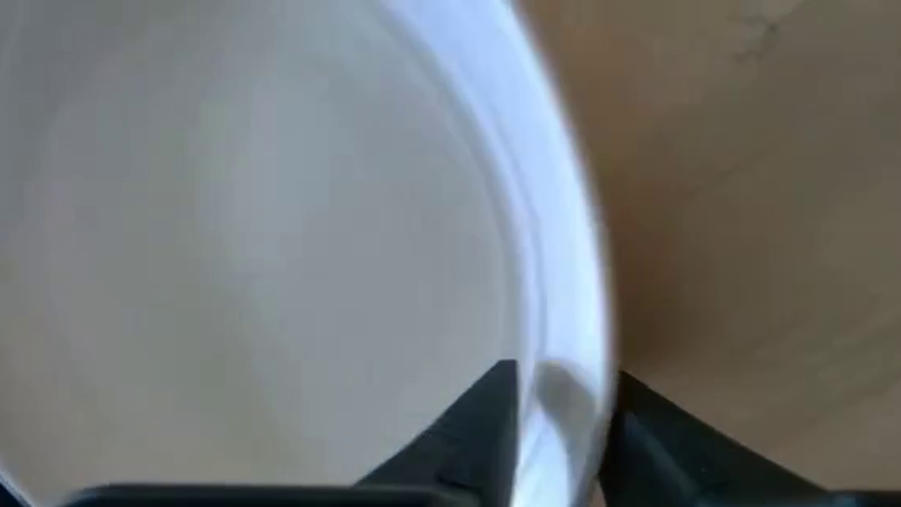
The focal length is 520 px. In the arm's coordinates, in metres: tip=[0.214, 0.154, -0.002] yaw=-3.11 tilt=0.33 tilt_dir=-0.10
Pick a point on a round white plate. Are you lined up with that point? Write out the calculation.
Round white plate: pixel (295, 218)
Going straight down, the gripper lands at: (559, 384)
Offset right in the image: about -0.069 m
Offset up in the image: about 0.031 m
Image right, in the arm's axes = (cos(yaw), sin(yaw)) = (cos(-3.11), sin(-3.11)) = (-1.000, -0.032)
Image up, in the arm's axes = (-sin(yaw), cos(yaw)) = (0.032, -1.000)
Move = offset right * image right + offset up * image up = -0.069 * (-1.000, -0.032) + 0.031 * (0.032, -1.000) = (0.070, -0.029) m
New position = tip + move = (0.214, 0.154) + (0.070, -0.029) = (0.284, 0.125) m
Distance to move = sqrt(0.070^2 + (-0.029)^2) = 0.076 m
Lined up (within 0.02 m)? 0.076 >= 0.02, so no
